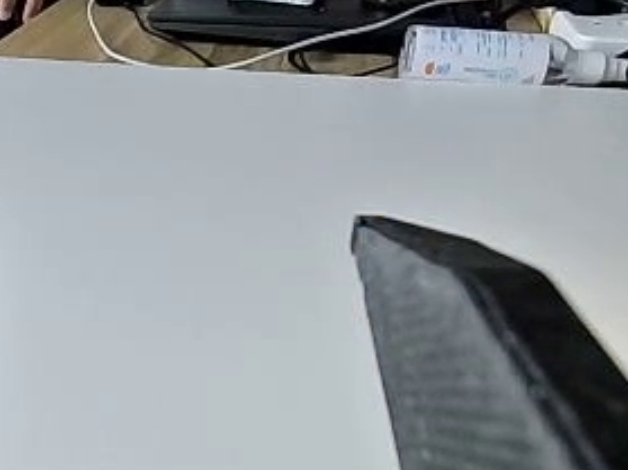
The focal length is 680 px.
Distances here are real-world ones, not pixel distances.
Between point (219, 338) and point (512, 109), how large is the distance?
0.29 metres

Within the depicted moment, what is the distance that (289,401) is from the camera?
24.7cm

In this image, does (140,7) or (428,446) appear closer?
(428,446)

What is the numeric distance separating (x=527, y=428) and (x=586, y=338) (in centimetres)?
1.1

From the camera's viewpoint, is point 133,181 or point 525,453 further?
point 133,181

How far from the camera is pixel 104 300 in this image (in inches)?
11.27

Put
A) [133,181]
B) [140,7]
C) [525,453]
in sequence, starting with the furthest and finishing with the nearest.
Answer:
[140,7], [133,181], [525,453]

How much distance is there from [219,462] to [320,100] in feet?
1.04

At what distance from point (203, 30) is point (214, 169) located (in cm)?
25.9

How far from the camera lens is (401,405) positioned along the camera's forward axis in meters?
0.09

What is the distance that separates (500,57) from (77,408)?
0.38 m

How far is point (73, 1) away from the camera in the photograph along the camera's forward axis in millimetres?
720

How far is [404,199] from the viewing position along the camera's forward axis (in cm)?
37.3

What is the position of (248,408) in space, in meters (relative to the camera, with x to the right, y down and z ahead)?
(-0.023, 0.061, 0.242)

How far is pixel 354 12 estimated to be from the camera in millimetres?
600

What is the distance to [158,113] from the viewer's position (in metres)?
0.46

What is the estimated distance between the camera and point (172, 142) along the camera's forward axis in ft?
1.39

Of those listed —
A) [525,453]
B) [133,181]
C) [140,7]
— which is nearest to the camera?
[525,453]

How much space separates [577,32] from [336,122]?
0.705 ft

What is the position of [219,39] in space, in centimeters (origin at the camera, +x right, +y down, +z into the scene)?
(-8.5, -17.7, 60.6)

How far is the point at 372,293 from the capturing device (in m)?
0.10

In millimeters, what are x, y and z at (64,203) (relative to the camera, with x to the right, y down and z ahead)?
(-136, -17, 354)
